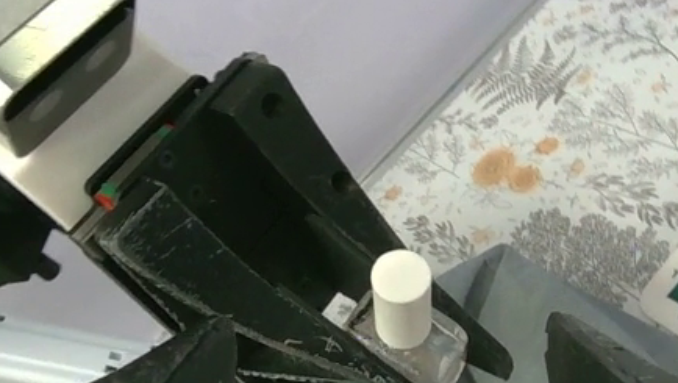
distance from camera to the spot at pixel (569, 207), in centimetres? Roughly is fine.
Maybe 56 centimetres.
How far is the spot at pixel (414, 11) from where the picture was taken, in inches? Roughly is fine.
Roughly 31 inches from the viewpoint.
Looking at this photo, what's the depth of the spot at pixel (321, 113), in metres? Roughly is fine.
About 0.80 metres from the camera.
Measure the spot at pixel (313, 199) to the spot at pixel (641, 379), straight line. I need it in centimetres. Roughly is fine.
roughly 13 centimetres
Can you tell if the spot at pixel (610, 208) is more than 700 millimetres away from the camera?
no
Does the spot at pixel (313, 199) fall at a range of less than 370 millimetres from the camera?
yes
